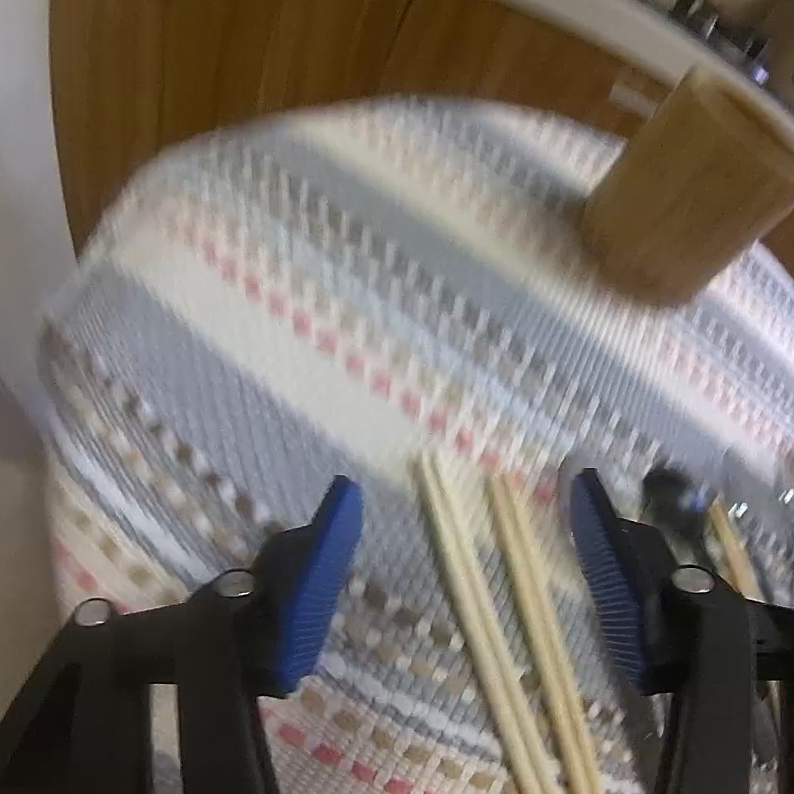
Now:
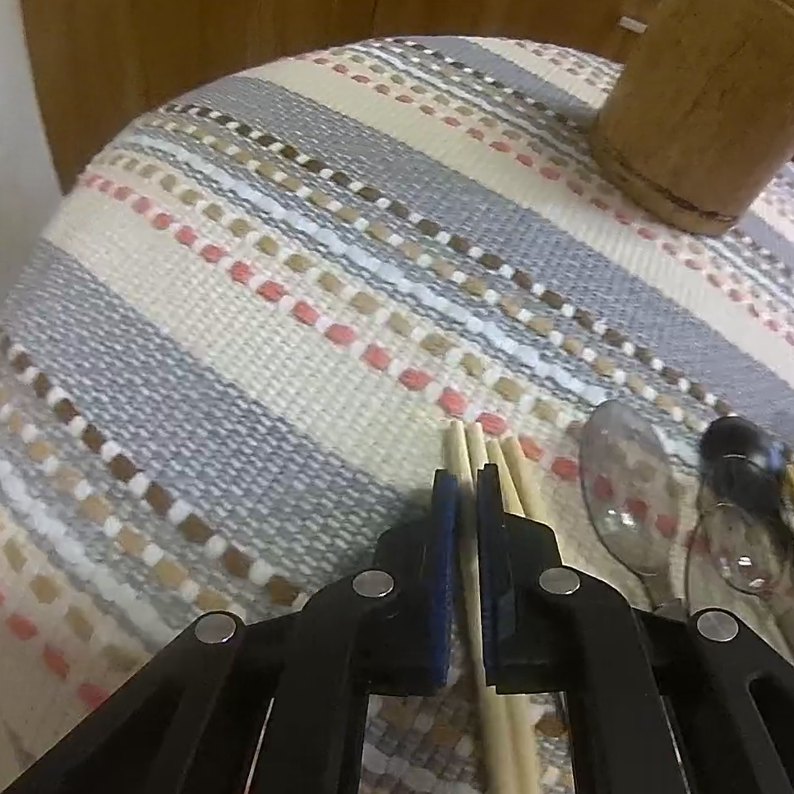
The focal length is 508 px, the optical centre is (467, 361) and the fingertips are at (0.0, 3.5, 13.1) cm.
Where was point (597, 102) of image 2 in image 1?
[586, 183]
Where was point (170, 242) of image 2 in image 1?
[240, 289]
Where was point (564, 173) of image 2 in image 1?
[555, 248]
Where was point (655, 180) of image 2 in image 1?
[629, 261]
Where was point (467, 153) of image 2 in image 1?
[478, 225]
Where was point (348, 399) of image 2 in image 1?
[388, 436]
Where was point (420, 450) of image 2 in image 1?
[440, 476]
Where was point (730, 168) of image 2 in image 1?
[692, 258]
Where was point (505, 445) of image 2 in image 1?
[500, 477]
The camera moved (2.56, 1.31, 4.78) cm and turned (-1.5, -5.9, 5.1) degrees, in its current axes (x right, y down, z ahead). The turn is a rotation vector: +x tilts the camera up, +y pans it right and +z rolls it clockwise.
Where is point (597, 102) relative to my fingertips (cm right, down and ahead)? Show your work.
Same point in image 1: (586, 183)
Lens distortion: too large to triangulate
Depth by eye: about 27.6 cm
Right of the camera: about 8.0 cm
Down from the camera: about -15.9 cm
From the fingertips = (right, down, depth) - fingertips = (8.0, -15.9, 27.6) - (0.0, 3.5, 13.1) = (8.0, -19.4, 14.5) cm
Would the fingertips close on that exact spot? no
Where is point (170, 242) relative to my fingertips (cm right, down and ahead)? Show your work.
Same point in image 1: (240, 289)
Lens distortion: too large to triangulate
Depth by eye: about 14.6 cm
Right of the camera: about -10.0 cm
Down from the camera: about -4.0 cm
From the fingertips = (right, down, depth) - fingertips = (-10.0, -4.0, 14.6) - (0.0, 3.5, 13.1) = (-10.0, -7.5, 1.5) cm
Would the fingertips close on that exact spot? no
